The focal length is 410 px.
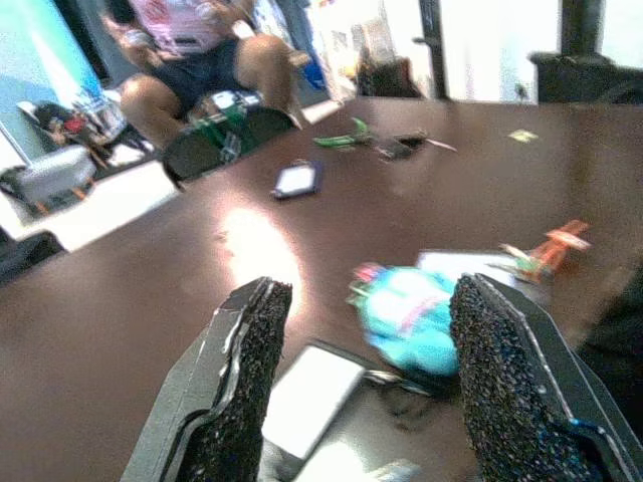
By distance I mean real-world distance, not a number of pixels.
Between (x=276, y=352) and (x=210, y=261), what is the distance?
46.4 cm

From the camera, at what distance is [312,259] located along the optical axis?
1.552ft

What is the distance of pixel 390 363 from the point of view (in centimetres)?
30.2

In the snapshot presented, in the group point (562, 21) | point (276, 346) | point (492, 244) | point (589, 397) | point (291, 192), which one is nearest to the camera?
point (589, 397)

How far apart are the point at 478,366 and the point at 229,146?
3.477 ft

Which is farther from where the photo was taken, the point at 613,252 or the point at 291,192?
the point at 291,192

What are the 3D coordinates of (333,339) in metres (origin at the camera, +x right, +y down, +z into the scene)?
(0.005, 0.083, 0.344)

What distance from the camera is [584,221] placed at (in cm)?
36.9

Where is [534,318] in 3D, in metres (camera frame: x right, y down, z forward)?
(0.039, 0.015, 0.077)

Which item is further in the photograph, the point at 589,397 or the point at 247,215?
the point at 247,215

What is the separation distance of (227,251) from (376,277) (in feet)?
0.79

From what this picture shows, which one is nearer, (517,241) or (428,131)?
(517,241)

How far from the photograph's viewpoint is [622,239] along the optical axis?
1.095ft

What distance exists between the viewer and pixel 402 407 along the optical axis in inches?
10.56

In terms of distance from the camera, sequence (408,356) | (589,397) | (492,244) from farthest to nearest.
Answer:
1. (492,244)
2. (408,356)
3. (589,397)

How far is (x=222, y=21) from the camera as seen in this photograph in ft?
4.49

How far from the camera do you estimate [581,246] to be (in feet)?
1.12

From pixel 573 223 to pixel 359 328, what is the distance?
0.22 metres

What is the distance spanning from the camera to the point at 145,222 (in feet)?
2.53

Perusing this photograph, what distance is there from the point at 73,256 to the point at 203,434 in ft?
2.73

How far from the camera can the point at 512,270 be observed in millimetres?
343

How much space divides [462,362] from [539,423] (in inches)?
1.39

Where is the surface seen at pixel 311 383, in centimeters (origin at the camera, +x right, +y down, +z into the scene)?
(-1.1, 10.7, 30.9)
